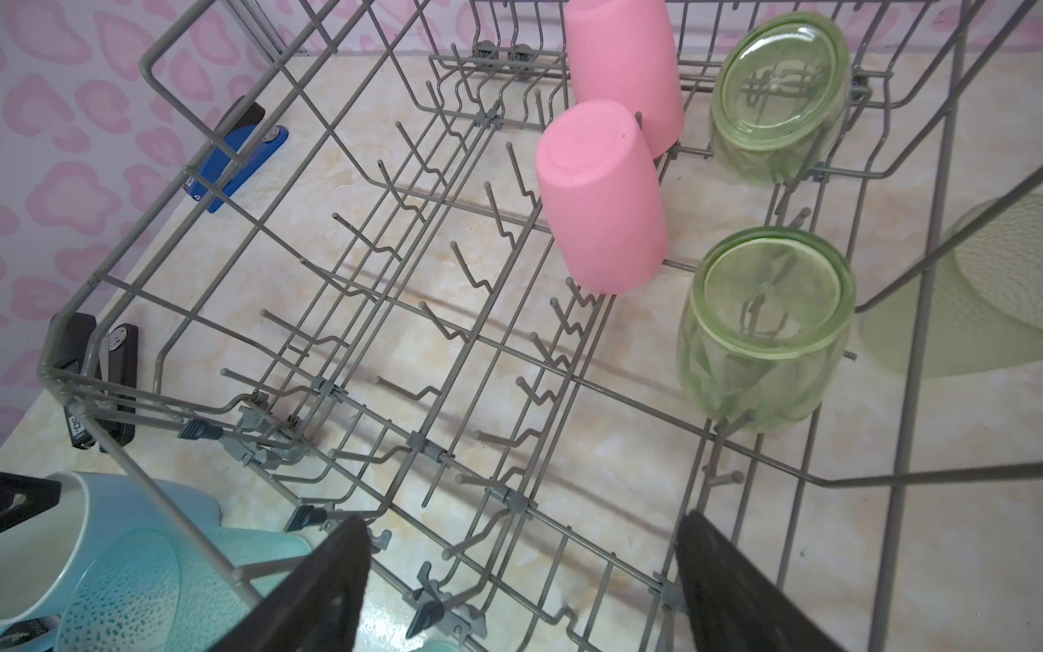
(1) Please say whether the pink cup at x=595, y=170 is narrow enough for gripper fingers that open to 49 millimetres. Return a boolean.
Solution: false
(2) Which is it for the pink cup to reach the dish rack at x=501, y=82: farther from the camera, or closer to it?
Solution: farther
